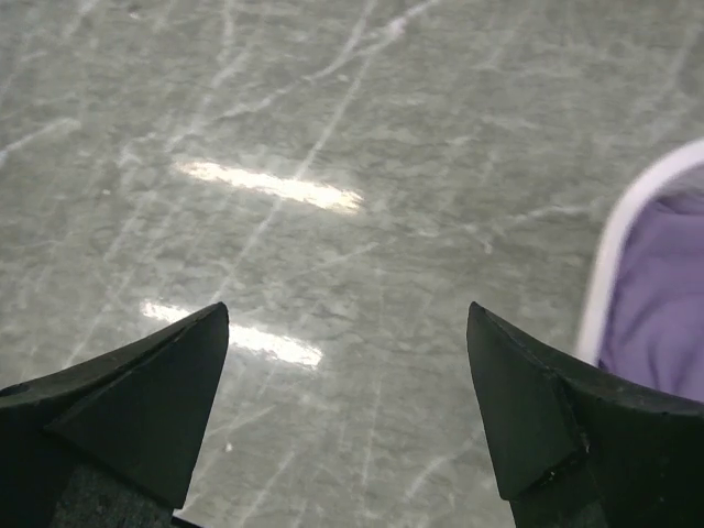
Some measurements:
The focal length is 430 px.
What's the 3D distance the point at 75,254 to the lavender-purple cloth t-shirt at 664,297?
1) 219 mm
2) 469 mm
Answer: 2
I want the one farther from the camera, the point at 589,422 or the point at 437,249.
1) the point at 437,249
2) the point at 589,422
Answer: 1
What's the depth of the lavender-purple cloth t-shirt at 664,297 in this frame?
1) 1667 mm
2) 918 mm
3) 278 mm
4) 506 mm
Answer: 3
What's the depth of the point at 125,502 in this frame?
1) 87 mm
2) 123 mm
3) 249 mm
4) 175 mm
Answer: 1
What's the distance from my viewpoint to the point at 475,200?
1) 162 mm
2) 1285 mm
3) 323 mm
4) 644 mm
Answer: 3
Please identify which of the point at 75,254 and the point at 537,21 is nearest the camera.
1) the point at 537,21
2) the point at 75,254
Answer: 1
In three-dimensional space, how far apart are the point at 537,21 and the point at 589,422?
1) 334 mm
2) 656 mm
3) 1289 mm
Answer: 1
